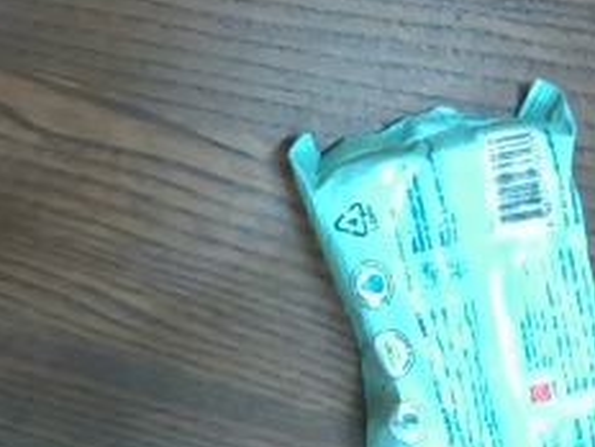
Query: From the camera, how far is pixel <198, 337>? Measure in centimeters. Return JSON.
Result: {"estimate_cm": 24.5}
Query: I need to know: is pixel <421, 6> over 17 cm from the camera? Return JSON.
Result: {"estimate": true}
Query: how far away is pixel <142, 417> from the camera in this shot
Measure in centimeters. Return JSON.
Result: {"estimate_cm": 24.5}
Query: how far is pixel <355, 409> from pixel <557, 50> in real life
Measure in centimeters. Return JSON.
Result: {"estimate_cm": 12.2}
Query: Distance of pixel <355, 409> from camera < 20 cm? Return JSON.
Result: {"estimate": false}
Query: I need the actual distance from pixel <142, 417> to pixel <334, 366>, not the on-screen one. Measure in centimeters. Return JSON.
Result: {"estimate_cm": 6.0}
